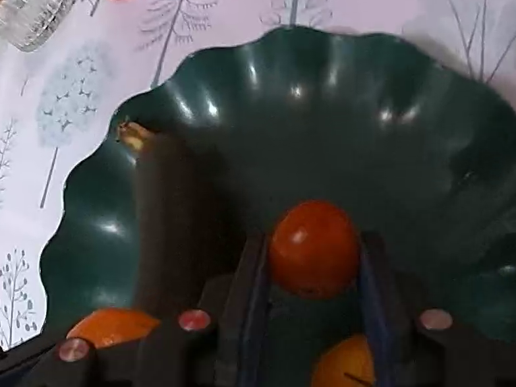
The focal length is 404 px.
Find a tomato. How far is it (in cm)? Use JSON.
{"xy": [314, 249], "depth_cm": 10.9}
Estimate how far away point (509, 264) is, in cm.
12.1
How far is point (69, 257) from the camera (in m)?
0.17
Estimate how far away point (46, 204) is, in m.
0.22
